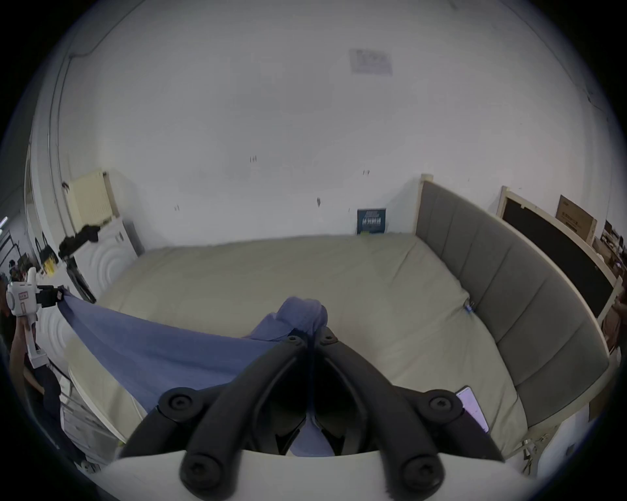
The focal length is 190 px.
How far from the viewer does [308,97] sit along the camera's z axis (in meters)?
0.733

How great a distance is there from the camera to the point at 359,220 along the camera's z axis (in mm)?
1086

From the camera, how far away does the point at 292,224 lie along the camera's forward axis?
111.3cm

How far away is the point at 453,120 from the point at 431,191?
0.548 meters

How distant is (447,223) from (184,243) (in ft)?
5.417

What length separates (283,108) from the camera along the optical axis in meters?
0.765

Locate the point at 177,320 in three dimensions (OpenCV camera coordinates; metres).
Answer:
(-0.535, 0.272, 0.564)

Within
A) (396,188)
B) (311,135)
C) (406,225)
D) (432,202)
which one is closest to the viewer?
(432,202)

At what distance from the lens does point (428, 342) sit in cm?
42.5

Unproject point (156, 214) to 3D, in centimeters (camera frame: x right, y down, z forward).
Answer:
(-120.5, -27.8, 106.9)

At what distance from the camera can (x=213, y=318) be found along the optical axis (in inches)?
23.00

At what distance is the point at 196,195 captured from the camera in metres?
1.010

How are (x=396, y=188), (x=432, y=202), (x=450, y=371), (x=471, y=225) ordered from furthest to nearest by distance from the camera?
(x=396, y=188), (x=432, y=202), (x=471, y=225), (x=450, y=371)

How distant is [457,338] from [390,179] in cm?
86.5

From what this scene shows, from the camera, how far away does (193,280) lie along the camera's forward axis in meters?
0.771

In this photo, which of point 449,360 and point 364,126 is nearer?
point 449,360

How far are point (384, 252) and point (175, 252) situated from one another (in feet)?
4.229

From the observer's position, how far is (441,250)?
0.717 m

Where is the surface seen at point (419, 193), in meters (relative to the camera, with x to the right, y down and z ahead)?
(0.608, -0.327, 0.926)

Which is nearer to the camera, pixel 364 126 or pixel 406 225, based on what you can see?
pixel 364 126

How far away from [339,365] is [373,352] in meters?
0.466

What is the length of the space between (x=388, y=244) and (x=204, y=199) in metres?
1.123

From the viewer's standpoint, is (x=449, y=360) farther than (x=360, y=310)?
No
